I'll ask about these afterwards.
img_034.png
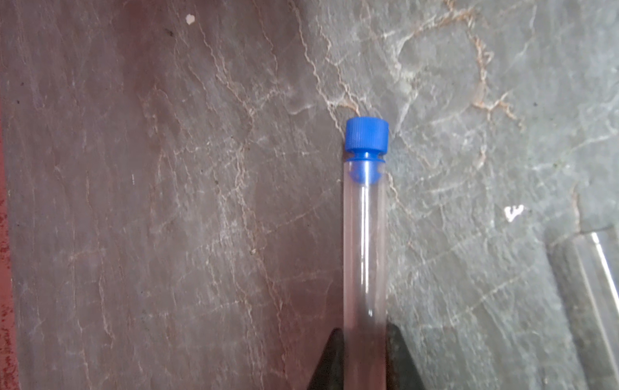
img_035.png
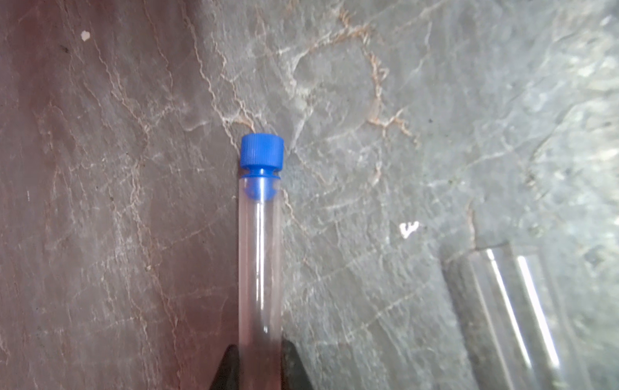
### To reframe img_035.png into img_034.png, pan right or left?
Left

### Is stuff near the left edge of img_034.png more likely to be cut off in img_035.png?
Yes

